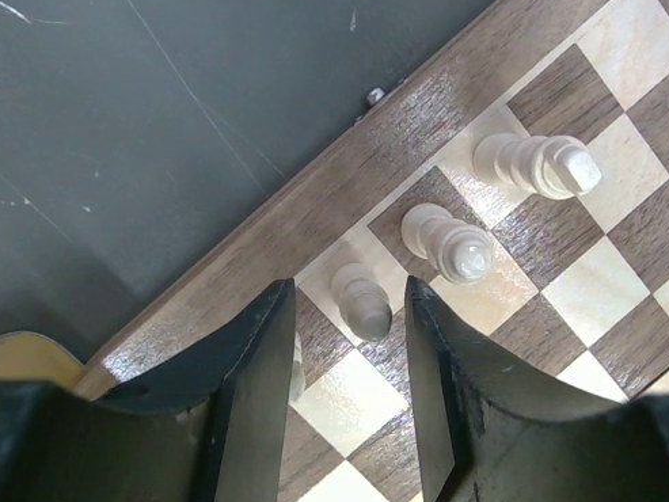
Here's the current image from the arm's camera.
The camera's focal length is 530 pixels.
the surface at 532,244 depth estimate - 7.2 inches.
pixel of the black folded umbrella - Not in frame.
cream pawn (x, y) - 362,301
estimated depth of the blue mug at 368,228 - Not in frame.
